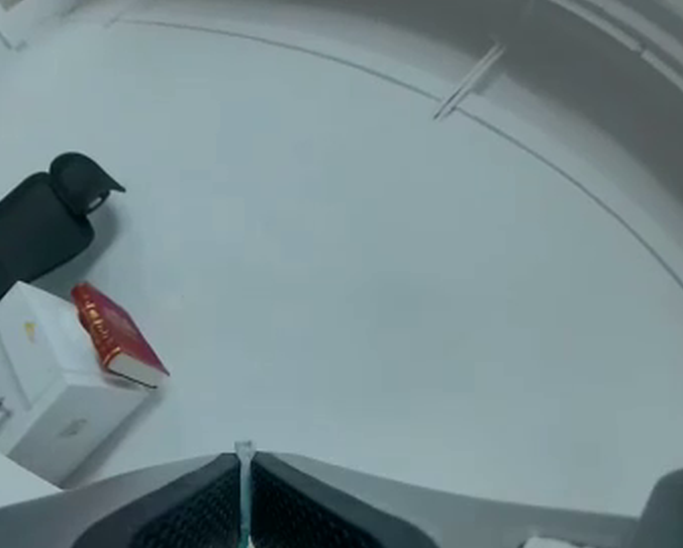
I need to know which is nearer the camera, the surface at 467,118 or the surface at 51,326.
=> The surface at 51,326, by the look of it.
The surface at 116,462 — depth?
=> Somewhere near 54.5 cm.
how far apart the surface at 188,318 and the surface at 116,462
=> approx 43.4 cm
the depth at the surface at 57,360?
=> It's roughly 37.1 cm from the lens.
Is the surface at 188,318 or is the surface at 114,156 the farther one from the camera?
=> My answer is the surface at 114,156.
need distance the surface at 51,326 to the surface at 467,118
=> That's roughly 138.9 cm.
